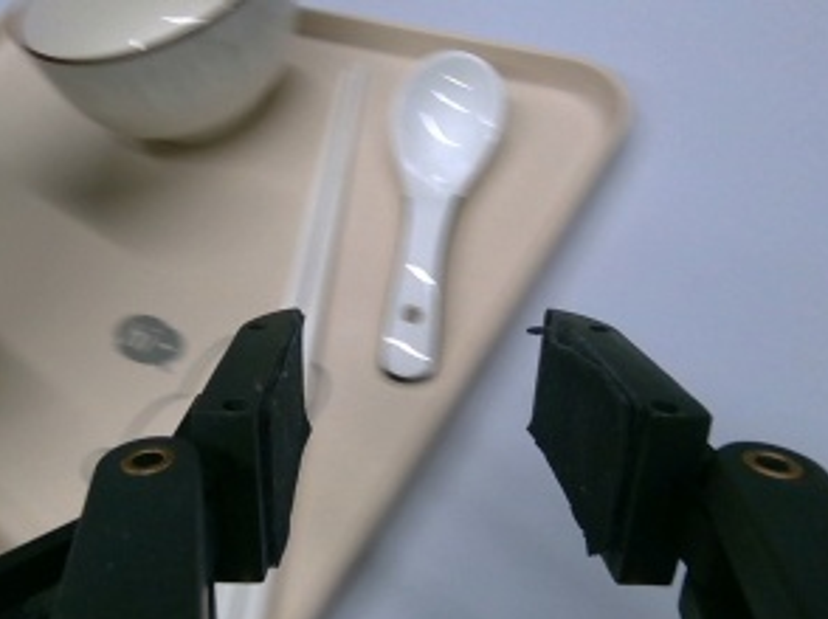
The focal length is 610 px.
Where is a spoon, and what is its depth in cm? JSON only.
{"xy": [449, 108], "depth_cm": 23.3}
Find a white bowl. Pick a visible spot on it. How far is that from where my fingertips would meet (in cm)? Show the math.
Where the fingertips would meet: at (416, 373), depth ≈ 11.2 cm
White bowl: at (167, 66), depth ≈ 21.9 cm
Forward = object depth - fingertip depth = 21.9 - 11.2 = 10.7 cm
Right of the fingertips ≈ -8.1 cm
Down from the fingertips ≈ -10.4 cm
Total distance = sqrt(forward^2 + right^2 + down^2) = sqrt(10.7^2 + (-8.1)^2 + (-10.4)^2) = 17.0 cm
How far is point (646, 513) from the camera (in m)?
0.075
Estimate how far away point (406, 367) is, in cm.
19.2
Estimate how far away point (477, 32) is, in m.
0.286
